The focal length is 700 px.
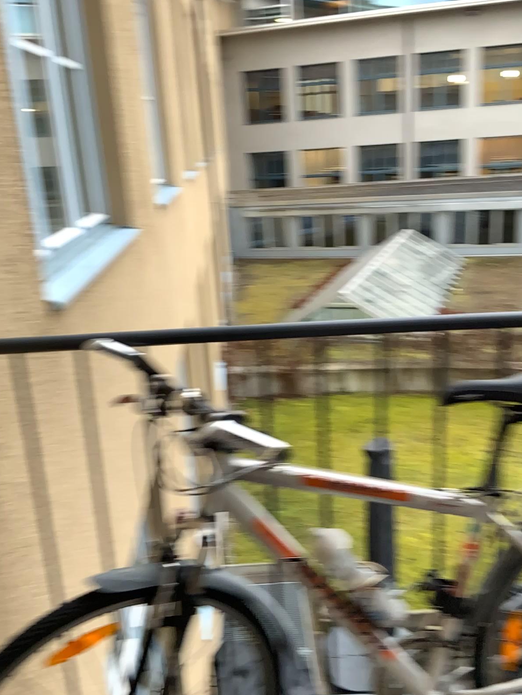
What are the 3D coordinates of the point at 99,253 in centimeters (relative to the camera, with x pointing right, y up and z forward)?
(-71, 41, 306)

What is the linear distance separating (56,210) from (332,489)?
3021 millimetres

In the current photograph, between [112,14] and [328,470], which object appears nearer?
[328,470]

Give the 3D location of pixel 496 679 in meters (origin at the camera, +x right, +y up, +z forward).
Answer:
(0.49, -0.70, 1.46)

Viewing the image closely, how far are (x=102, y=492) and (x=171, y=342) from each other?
1.55 metres

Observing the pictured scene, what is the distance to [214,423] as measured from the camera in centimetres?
105

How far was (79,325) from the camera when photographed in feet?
9.66

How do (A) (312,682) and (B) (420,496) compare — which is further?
(A) (312,682)

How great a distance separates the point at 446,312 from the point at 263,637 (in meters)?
1.00

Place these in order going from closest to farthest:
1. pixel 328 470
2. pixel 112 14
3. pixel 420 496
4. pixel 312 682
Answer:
pixel 328 470
pixel 420 496
pixel 312 682
pixel 112 14

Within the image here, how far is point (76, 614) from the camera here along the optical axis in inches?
47.7

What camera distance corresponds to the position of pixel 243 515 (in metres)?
1.29

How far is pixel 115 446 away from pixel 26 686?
1.37m

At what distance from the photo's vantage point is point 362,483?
4.23 ft

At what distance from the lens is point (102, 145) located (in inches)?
147

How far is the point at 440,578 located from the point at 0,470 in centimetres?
104

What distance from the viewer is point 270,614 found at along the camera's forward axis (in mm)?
1415

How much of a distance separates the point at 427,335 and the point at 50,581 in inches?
46.2

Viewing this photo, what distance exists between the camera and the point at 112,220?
3.82 meters

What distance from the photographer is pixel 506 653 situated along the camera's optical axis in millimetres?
1513

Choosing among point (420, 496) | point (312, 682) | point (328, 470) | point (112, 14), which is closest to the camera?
point (328, 470)

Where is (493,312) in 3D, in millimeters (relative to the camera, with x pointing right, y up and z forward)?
(497, 75, 1496)
